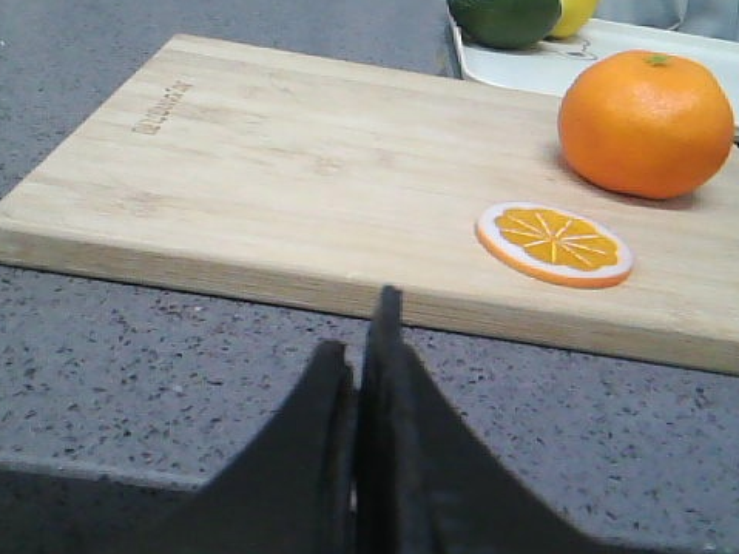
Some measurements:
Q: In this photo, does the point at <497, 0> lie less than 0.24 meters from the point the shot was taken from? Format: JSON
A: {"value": false}
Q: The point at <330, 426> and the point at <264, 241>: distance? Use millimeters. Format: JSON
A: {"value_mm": 170}
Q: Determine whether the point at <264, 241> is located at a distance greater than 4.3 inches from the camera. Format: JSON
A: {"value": true}
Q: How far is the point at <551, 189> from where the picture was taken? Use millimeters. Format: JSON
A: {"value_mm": 337}
